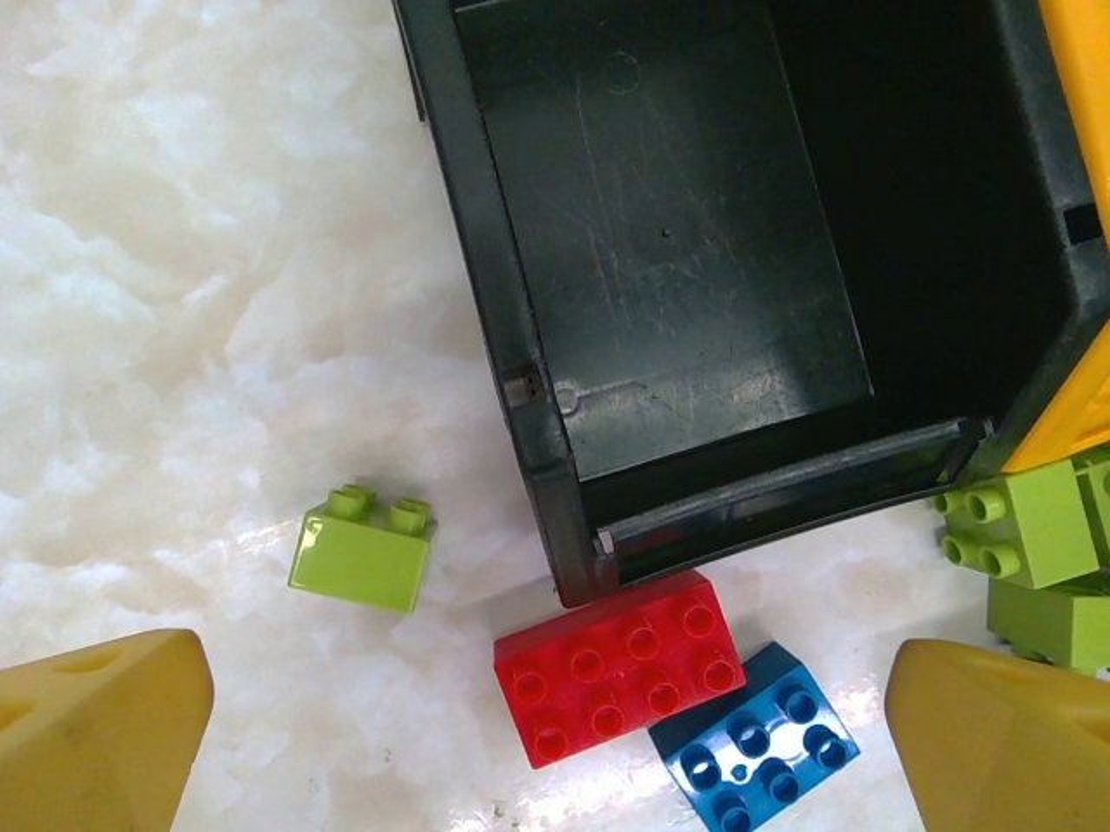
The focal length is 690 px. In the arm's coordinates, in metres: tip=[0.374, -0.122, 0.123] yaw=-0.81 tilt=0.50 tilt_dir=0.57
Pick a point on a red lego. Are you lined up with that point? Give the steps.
Red lego: pixel (620, 663)
Where the gripper would land: (511, 551)
Error right in the picture ≈ 0.028 m
Error up in the picture ≈ -0.028 m
Picture right, in the arm's axes = (cos(yaw), sin(yaw)) = (cos(-0.81), sin(-0.81)) = (0.689, -0.724)
Picture up, in the arm's axes = (-sin(yaw), cos(yaw)) = (0.724, 0.689)
Move = error right * picture right + error up * picture up = 0.028 * (0.689, -0.724) + (-0.028) * (0.724, 0.689) = (-0.001, -0.040) m
New position = tip + move = (0.374, -0.122) + (-0.001, -0.040) = (0.373, -0.162) m
Length of the move = sqrt((-0.001)^2 + (-0.040)^2) = 0.040 m
Lined up (within 0.02 m)? 0.040 >= 0.02, so no
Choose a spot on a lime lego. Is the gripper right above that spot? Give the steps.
Lime lego: pixel (361, 548)
Where the gripper would land: (511, 551)
Error right in the picture ≈ -0.039 m
Error up in the picture ≈ 0.005 m
Picture right, in the arm's axes = (cos(yaw), sin(yaw)) = (cos(-0.81), sin(-0.81)) = (0.689, -0.724)
Picture up, in the arm's axes = (-sin(yaw), cos(yaw)) = (0.724, 0.689)
Move = error right * picture right + error up * picture up = -0.039 * (0.689, -0.724) + 0.005 * (0.724, 0.689) = (-0.023, 0.032) m
New position = tip + move = (0.374, -0.122) + (-0.023, 0.032) = (0.351, -0.090) m
Length of the move = sqrt((-0.023)^2 + 0.032^2) = 0.039 m
Lined up (within 0.02 m)? 0.039 >= 0.02, so no
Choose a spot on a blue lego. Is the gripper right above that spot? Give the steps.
Blue lego: pixel (758, 734)
Where the gripper would land: (511, 551)
Error right in the picture ≈ 0.067 m
Error up in the picture ≈ -0.049 m
Picture right, in the arm's axes = (cos(yaw), sin(yaw)) = (cos(-0.81), sin(-0.81)) = (0.689, -0.724)
Picture up, in the arm's axes = (-sin(yaw), cos(yaw)) = (0.724, 0.689)
Move = error right * picture right + error up * picture up = 0.067 * (0.689, -0.724) + (-0.049) * (0.724, 0.689) = (0.011, -0.082) m
New position = tip + move = (0.374, -0.122) + (0.011, -0.082) = (0.385, -0.204) m
Length of the move = sqrt(0.011^2 + (-0.082)^2) = 0.083 m
Lined up (within 0.02 m)? 0.083 >= 0.02, so no
